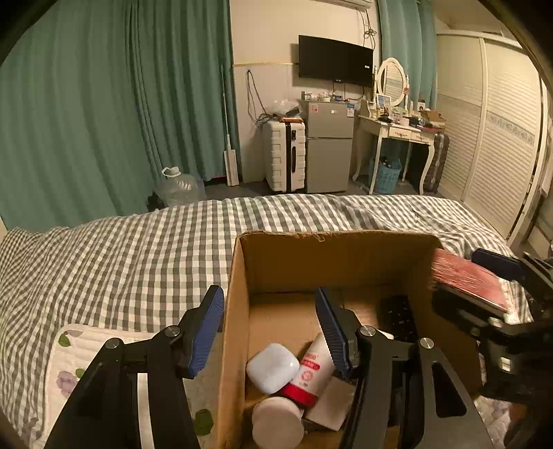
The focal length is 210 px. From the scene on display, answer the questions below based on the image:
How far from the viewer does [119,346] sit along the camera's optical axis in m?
0.060

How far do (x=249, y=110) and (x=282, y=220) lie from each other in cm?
171.4

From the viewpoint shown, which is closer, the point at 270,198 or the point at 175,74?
the point at 270,198

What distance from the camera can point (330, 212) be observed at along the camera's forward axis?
360mm

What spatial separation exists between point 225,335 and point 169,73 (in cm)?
212.5

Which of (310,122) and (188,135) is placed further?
(188,135)

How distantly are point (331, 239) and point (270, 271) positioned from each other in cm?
7.0

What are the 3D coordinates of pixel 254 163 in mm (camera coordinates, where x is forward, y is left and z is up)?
(1975, 122, 707)

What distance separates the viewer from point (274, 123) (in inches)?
54.41

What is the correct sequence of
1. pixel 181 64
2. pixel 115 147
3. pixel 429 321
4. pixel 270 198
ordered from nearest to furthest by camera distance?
pixel 429 321, pixel 270 198, pixel 115 147, pixel 181 64

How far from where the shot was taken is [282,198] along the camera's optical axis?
397mm

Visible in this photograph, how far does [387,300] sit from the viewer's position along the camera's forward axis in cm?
23.3

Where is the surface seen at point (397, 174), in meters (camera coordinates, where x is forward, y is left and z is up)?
(1.662, -1.211, 0.580)

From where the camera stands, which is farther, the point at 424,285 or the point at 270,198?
the point at 270,198

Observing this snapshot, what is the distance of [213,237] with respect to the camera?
1.057ft

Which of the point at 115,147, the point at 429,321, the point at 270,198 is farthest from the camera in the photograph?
the point at 115,147

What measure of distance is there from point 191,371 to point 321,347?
0.157 m

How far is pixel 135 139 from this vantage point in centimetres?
147.1

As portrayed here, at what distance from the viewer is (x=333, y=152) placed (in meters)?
1.588

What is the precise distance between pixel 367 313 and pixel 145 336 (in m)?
0.272

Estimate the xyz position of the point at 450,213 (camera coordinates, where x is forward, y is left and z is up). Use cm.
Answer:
(36.9, -43.9, 5.6)

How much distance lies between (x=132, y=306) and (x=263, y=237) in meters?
0.205

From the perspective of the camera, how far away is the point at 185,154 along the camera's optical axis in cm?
184.8
